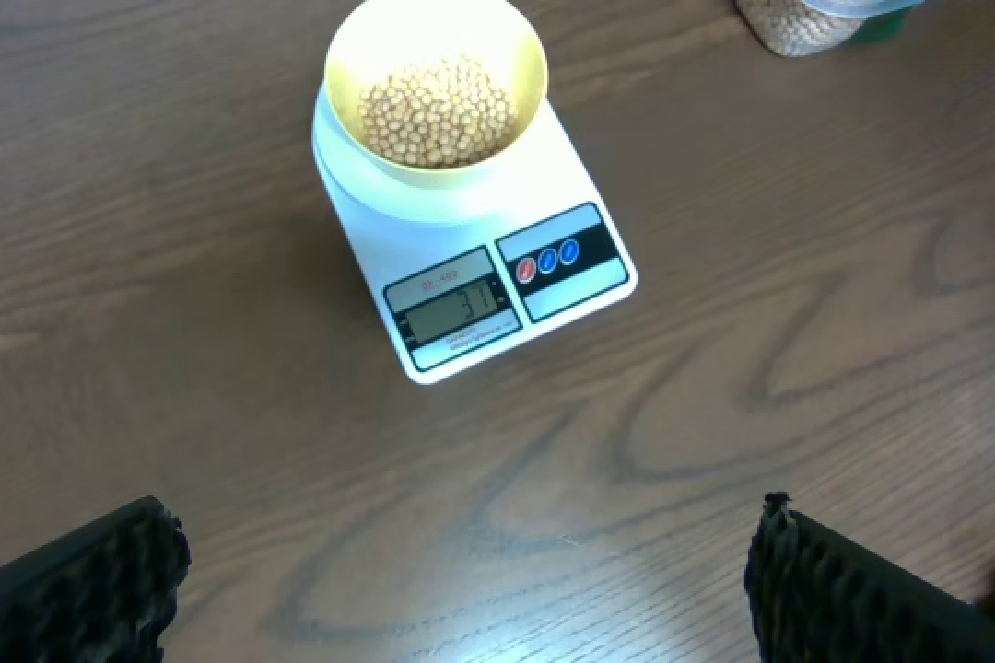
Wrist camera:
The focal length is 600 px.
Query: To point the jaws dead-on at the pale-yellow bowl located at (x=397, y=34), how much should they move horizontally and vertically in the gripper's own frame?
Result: Shift 43 mm to the left and 75 mm up.
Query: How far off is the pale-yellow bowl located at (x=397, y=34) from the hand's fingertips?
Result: 323 mm away.
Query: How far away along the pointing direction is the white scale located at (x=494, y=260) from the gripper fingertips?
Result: The white scale is 270 mm ahead.
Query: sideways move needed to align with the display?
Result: Roughly 4 mm to the left.
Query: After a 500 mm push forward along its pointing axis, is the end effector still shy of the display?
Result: No.
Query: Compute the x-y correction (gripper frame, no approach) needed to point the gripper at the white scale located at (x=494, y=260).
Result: The in-plane displacement from the gripper axis to the white scale located at (x=494, y=260) amounts to 13 mm to the right and 47 mm down.
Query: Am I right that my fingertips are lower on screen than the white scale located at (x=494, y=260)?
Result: Yes.
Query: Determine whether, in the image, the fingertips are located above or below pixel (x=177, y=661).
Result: The fingertips appear above pixel (x=177, y=661) in the image.
